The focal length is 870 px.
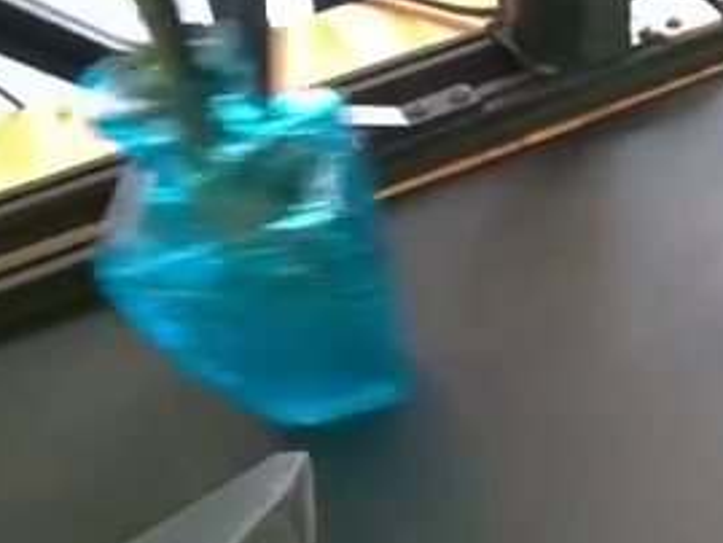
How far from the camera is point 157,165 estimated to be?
24.3 cm

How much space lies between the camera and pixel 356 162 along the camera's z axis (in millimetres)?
260

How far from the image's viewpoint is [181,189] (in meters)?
0.244

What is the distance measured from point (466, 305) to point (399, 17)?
25.2 centimetres

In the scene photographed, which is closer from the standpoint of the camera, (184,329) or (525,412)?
(184,329)

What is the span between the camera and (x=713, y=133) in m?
0.388

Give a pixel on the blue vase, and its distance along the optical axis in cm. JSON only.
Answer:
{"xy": [259, 259], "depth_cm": 24.9}

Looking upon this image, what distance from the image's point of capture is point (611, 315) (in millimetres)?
319

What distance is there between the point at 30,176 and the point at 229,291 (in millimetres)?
254

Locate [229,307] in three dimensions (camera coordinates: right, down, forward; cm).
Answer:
(-3.6, 1.1, 25.6)

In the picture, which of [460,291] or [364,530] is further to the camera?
[460,291]

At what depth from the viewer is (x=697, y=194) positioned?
359mm

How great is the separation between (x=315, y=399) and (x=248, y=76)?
0.108 meters

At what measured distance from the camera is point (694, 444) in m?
0.269

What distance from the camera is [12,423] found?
1.119 ft

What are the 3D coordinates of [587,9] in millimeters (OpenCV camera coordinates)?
(103, -118, 393)

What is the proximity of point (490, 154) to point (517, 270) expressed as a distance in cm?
7.9

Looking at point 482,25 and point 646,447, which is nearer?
point 646,447
